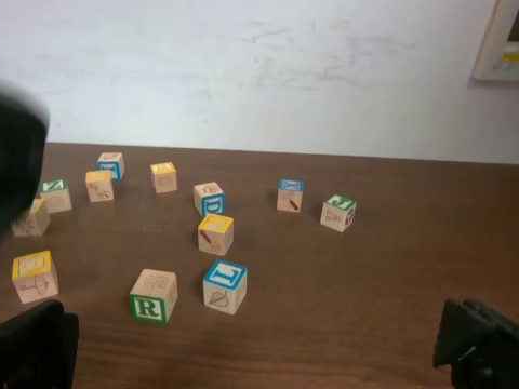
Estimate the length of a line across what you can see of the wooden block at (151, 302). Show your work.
True size ≈ 4.2 cm
Edges: (149, 321), (157, 271)
Size in pixels = sqrt((157 - 149)^2 + (321 - 271)^2) = 51 px
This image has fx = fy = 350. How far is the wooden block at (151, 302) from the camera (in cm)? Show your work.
Depth = focal length * true size / size in pixels = 350 * 4.2 / 51 = 28.8 cm
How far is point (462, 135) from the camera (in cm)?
59.3
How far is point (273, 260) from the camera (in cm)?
37.3
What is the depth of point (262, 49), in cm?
54.2
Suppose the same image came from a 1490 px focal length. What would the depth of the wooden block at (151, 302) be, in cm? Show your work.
Depth = focal length * true size / size in pixels = 1490 * 4.2 / 51 = 122.7 cm
